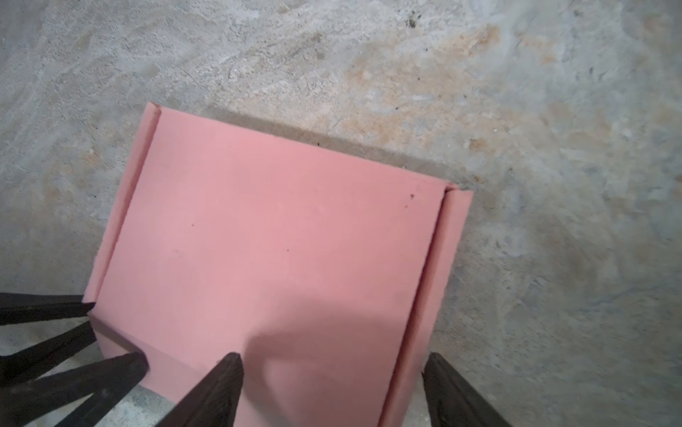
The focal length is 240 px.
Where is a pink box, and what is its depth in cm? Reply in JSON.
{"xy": [278, 249], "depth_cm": 10.3}
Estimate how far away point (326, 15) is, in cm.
16.3
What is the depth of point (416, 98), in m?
0.145
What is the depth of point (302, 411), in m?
0.095
